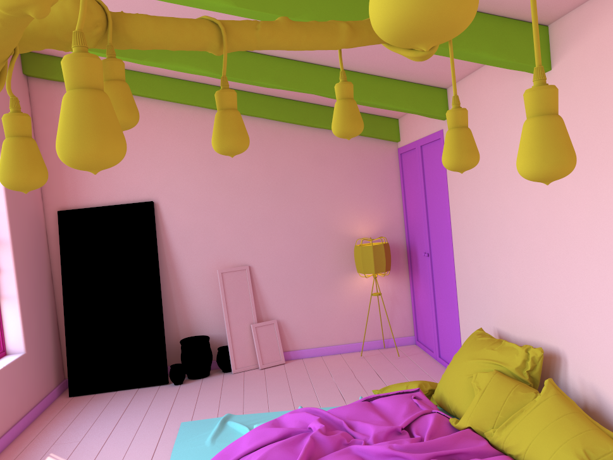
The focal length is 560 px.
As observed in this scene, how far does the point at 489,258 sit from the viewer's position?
15.9 ft

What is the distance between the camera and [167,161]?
699 cm

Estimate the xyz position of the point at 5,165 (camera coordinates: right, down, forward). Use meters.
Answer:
(-0.65, -0.14, 1.21)

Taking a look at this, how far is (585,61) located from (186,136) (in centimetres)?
486

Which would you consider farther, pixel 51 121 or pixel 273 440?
pixel 51 121

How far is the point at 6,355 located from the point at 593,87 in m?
5.83

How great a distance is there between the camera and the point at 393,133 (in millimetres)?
7142

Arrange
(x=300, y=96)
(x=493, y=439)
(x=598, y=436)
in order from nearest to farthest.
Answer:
(x=598, y=436)
(x=493, y=439)
(x=300, y=96)

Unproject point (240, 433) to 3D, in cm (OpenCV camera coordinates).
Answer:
(-58, 180, 495)

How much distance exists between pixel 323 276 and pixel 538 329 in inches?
136

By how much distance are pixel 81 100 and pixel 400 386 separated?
457 centimetres

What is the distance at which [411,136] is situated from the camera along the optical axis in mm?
6679

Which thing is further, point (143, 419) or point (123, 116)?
point (143, 419)

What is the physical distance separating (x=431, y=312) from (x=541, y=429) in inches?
131

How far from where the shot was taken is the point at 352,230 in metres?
7.26

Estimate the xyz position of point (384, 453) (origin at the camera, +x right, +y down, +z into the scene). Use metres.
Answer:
(0.46, 1.34, 3.33)

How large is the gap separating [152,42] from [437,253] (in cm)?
517

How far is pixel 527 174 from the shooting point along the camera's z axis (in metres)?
1.02

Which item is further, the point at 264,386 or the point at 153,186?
the point at 153,186

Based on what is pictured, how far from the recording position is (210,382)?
21.5 feet

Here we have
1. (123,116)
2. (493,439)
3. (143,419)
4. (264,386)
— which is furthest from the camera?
(264,386)

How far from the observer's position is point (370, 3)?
0.53 meters

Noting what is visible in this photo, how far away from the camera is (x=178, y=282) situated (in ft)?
23.1
